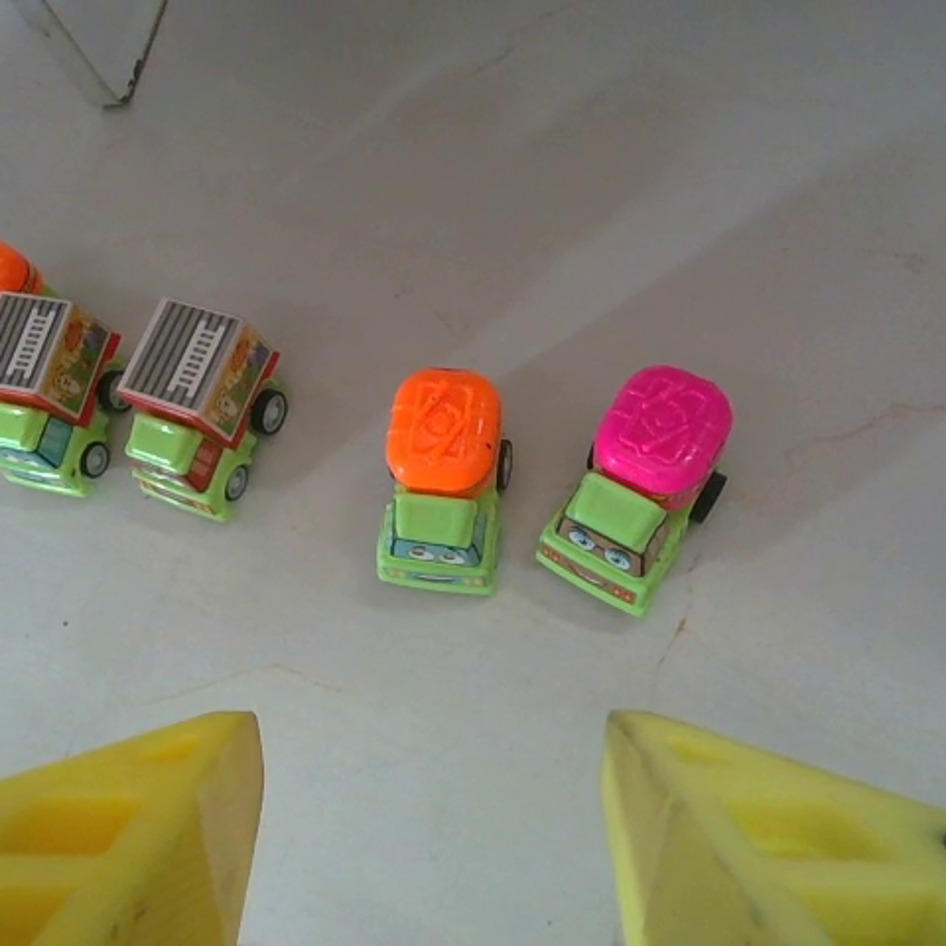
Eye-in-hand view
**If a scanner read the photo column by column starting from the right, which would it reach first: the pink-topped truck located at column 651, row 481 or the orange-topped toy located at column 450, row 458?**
The pink-topped truck

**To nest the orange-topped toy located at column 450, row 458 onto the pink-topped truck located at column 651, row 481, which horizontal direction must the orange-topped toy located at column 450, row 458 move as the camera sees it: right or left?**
Right

